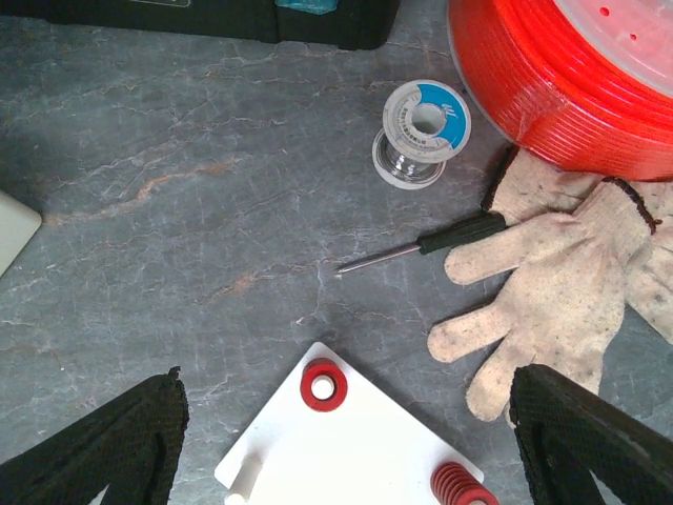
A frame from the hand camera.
- depth reading for point [242, 180]: 34.2 cm
- front-most of point [506, 136], point [441, 448]: point [441, 448]
- true distance point [500, 45] to point [506, 136]: 8.0 cm
- Euclidean point [331, 102]–point [441, 448]: 29.3 cm
